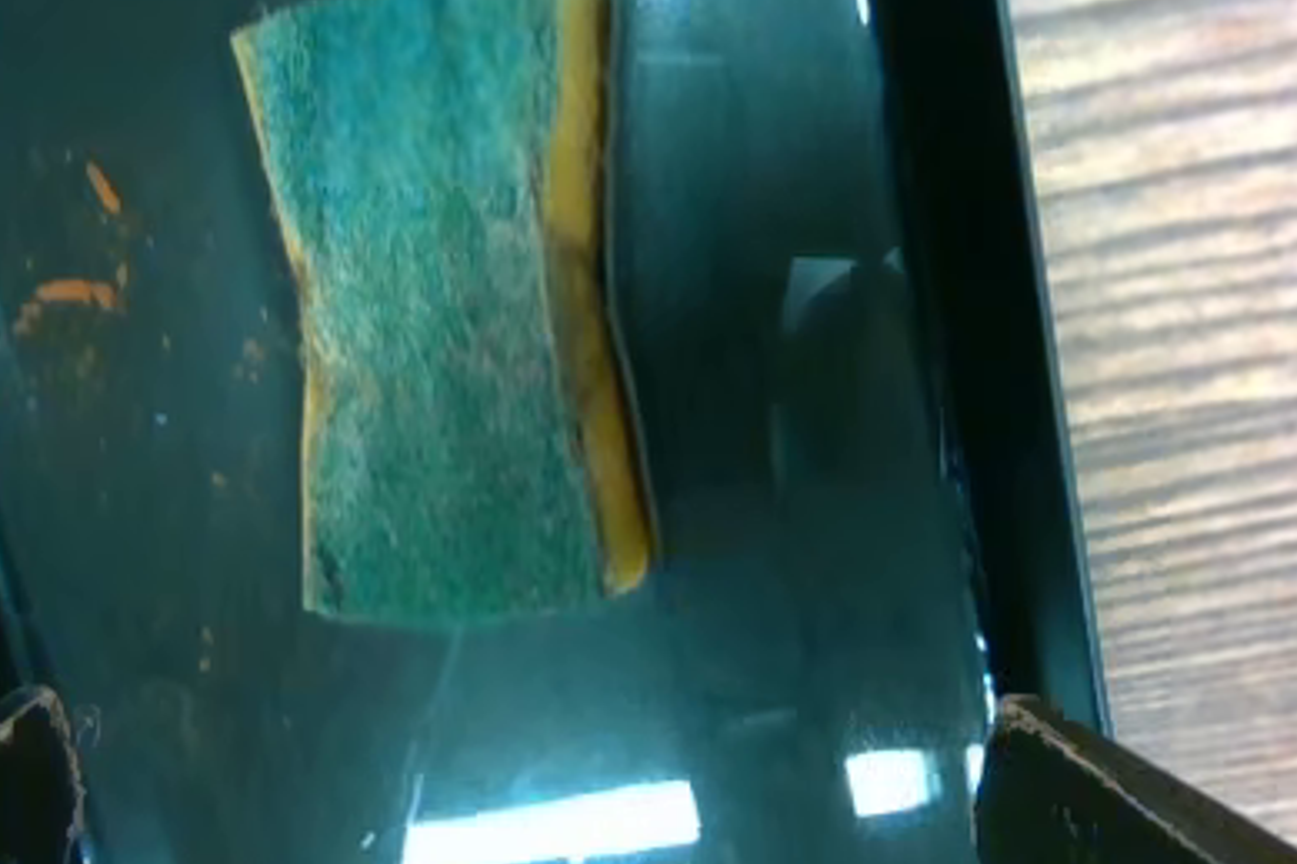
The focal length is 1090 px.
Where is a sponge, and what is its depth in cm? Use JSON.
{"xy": [455, 291], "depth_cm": 15.7}
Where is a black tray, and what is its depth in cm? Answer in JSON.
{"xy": [798, 261], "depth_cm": 17.6}
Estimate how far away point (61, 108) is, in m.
0.185
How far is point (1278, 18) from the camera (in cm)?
16.4
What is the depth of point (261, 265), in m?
0.187
